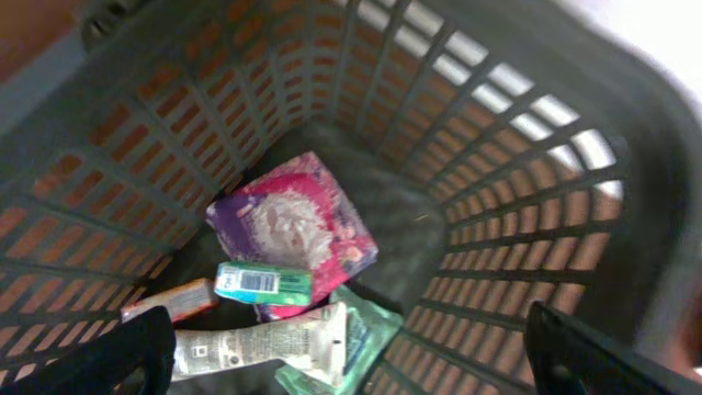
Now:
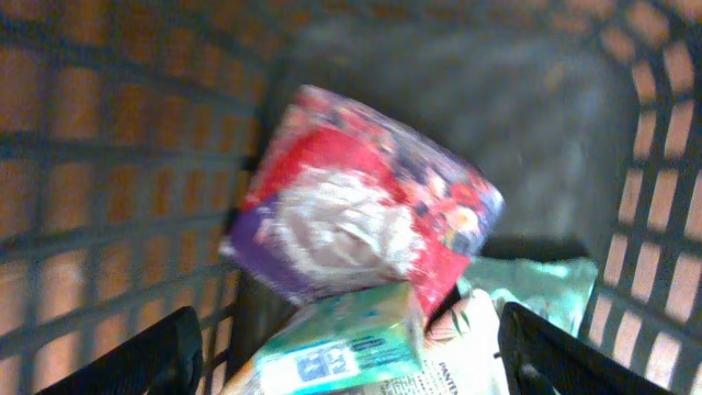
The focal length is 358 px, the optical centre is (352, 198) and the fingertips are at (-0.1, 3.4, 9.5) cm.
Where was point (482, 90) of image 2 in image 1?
[387, 205]
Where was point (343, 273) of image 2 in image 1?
[282, 251]
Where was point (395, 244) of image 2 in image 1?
[316, 250]
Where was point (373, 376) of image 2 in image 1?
[282, 299]
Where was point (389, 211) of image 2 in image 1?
[321, 232]
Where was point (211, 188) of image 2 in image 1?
[227, 171]
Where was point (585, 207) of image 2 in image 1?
[409, 290]
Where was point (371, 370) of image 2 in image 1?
[284, 294]
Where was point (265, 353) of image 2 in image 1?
[229, 265]
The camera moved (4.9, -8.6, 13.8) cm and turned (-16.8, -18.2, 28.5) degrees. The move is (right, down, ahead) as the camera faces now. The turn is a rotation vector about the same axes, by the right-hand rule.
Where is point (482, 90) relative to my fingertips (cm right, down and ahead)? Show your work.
Match in image 1: (387, 205)
Lens distortion: small
Corrected for the turn = (387, 205) rotated by (16.8, 18.2, -28.5) degrees = (481, 46)
Disparity in y = 46 − 90 = -44 px
Pixels from centre = 46 − 198 = -152 px
Depth = (focal length × move down − pixels from centre × move ahead) ÷ disparity = (358 × (-8.6) − (-152) × 13.8) ÷ (-44) = (-3078.8 − (-2097.6)) ÷ (-44) = -981.2 ÷ (-44) = 22.3 cm
Right of the camera = (x − centre x) × depth ÷ focal length = (482 − 352) × 22.3 ÷ 358 = 8.1 cm
Down from the camera = (y − centre y) × depth ÷ focal length = (90 − 198) × 22.3 ÷ 358 = -6.7 cm
From the fingertips = (right, down, depth) − fingertips = (8.1, -6.7, 22.3) − (-0.1, 3.4, 9.5) = (8.2, -10.1, 12.8) cm
Between the fingers? no
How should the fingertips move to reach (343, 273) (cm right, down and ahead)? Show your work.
Match in image 1: (282, 251)
Lens distortion: small
Corrected for the turn = (282, 251) rotated by (16.8, 18.2, -28.5) degrees = (401, 147)
Disparity in y = 147 − 273 = -126 px
Pixels from centre = 147 − 198 = -51 px
Depth = (focal length × move down − pixels from centre × move ahead) ÷ disparity = (358 × (-8.6) − (-51) × 13.8) ÷ (-126) = (-3078.8 − (-703.8)) ÷ (-126) = -2375 ÷ (-126) = 18.8 cm
Right of the camera = (x − centre x) × depth ÷ focal length = (343 − 352) × 18.8 ÷ 358 = -0.5 cm
Down from the camera = (y − centre y) × depth ÷ focal length = (273 − 198) × 18.8 ÷ 358 = 3.9 cm
From the fingertips = (right, down, depth) − fingertips = (-0.5, 3.9, 18.8) − (-0.1, 3.4, 9.5) = (-0.4, 0.5, 9.3) cm
Between the fingers? no
